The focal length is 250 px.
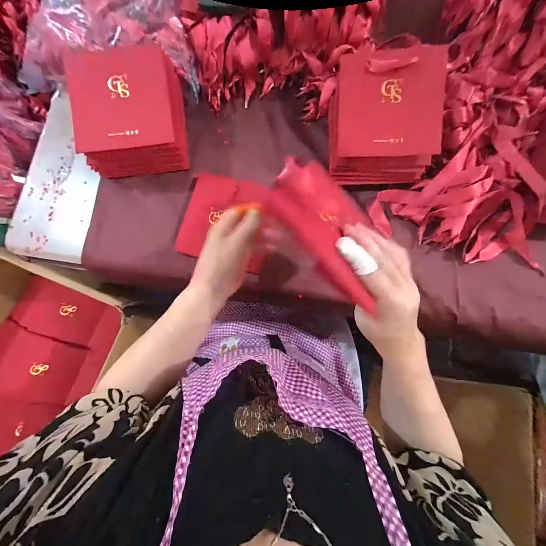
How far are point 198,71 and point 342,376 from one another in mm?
631

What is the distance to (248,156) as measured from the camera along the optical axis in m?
0.431

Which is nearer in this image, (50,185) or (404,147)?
(404,147)

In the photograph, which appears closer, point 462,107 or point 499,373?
point 462,107

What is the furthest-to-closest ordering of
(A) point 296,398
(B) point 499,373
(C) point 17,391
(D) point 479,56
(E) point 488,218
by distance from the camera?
(B) point 499,373 → (C) point 17,391 → (D) point 479,56 → (E) point 488,218 → (A) point 296,398

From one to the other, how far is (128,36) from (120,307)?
0.449 metres

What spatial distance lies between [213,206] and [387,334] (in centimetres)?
31.7

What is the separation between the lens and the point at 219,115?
448 millimetres

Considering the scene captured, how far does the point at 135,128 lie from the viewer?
36.3 cm

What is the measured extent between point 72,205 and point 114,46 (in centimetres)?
25.2

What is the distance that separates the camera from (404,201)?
1.291 feet

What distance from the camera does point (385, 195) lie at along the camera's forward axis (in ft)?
1.296

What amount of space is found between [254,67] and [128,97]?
0.682 ft

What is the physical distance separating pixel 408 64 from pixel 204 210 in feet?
1.173

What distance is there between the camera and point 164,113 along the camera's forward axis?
1.174ft

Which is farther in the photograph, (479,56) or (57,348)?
(57,348)

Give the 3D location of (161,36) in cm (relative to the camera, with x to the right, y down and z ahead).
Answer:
(-17.1, -36.2, 38.3)

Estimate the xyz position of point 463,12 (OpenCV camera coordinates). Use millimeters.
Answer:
(320, -438, 421)

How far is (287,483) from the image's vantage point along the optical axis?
18.5 centimetres

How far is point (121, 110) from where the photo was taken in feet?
1.185

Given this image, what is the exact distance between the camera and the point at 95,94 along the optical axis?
356 millimetres

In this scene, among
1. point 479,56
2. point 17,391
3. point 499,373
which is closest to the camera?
point 479,56

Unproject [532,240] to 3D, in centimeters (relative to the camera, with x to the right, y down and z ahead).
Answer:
(42.4, -5.4, 40.8)
